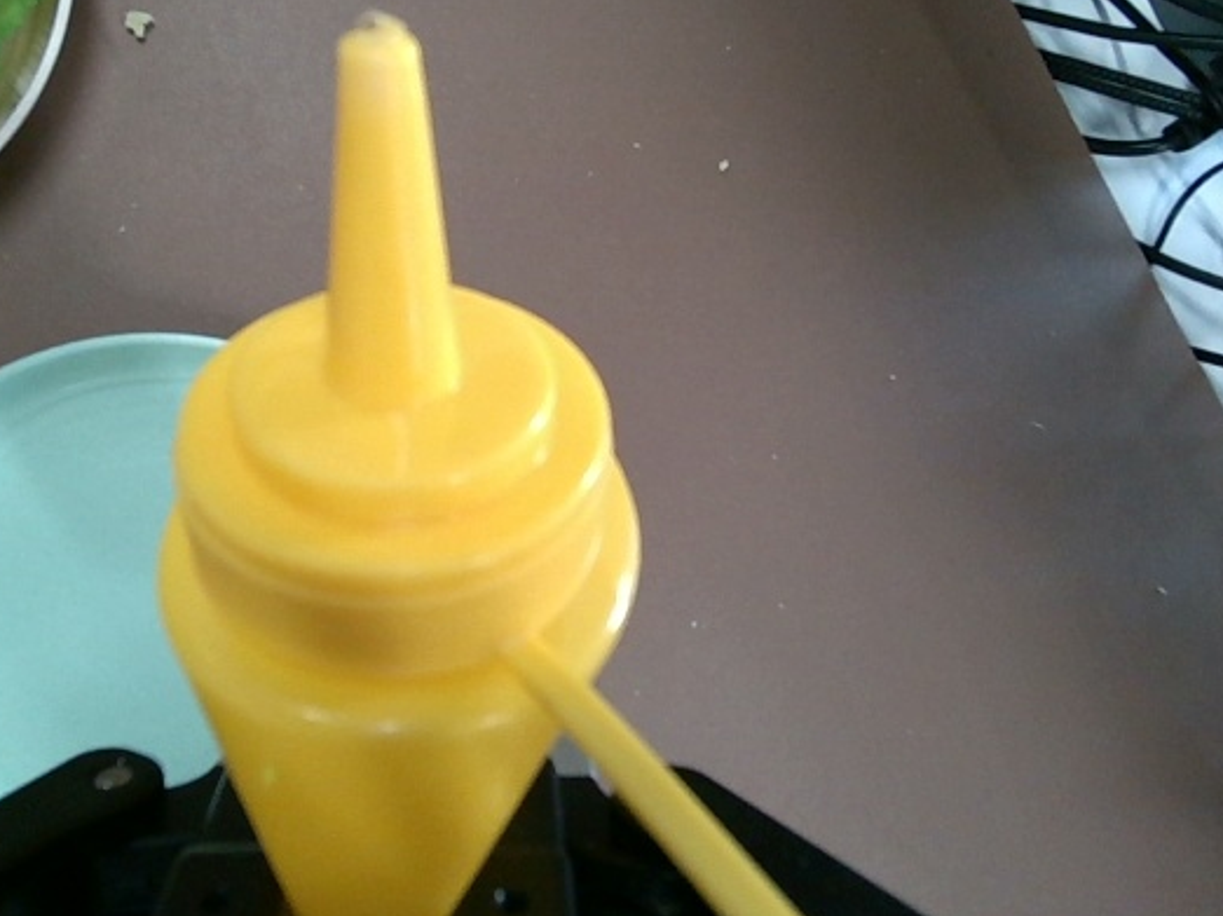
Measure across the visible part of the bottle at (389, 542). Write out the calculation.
Actual size: about 6.2 cm
Edge pixels: (166, 625), (617, 459)
Size in pixels = sqrt((617 - 166)^2 + (625 - 459)^2) = 481 px
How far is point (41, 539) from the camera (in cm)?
29.1
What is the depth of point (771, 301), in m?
0.356
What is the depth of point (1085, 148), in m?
0.388
